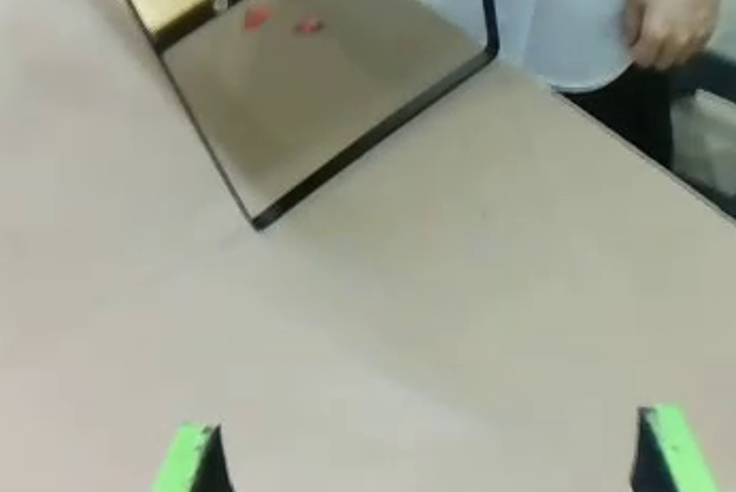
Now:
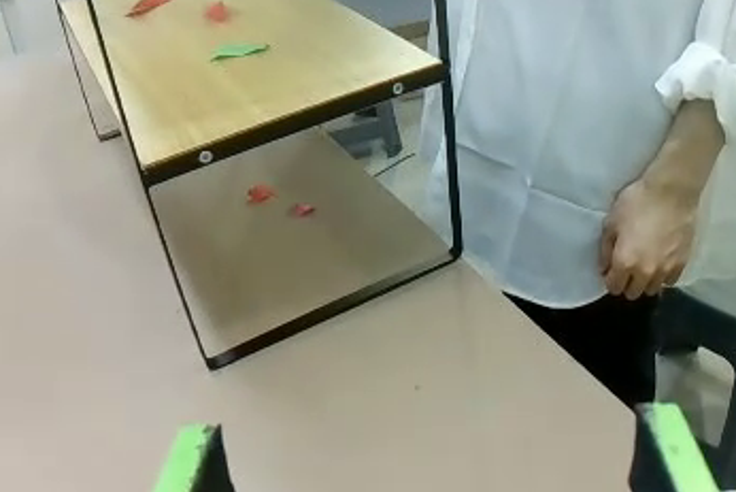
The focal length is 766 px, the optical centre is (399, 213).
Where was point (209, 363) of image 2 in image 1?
[254, 223]
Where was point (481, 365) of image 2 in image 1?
[551, 175]
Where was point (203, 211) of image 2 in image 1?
[204, 50]
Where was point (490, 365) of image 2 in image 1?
[560, 174]
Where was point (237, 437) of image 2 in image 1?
[307, 302]
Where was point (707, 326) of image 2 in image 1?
[716, 75]
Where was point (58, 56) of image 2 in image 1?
out of view
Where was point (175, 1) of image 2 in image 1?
out of view
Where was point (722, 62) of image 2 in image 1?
out of view
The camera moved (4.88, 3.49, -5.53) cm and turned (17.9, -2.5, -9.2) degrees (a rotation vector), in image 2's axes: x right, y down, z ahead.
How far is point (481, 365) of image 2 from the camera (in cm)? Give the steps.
Same point in image 1: (551, 175)
Lens distortion: small
Without the rotation = (551, 175) rotated by (-17.9, 2.5, 9.2) degrees = (577, 448)
Disparity in x = 577 - 481 = 96 px
Pixels from centre = 577 - 399 = 178 px
Depth = (focal length × move right - pixels from centre × move ahead) / disparity = (766 × 4.88 - 178 × (-5.53)) / 96 = (3738.08 - (-984.34)) / 96 = 4722.42 / 96 = 49.2 cm
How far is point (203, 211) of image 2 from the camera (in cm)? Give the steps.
Same point in image 1: (204, 50)
Lens distortion: too large to triangulate
Depth by eye ≈ 66.4 cm
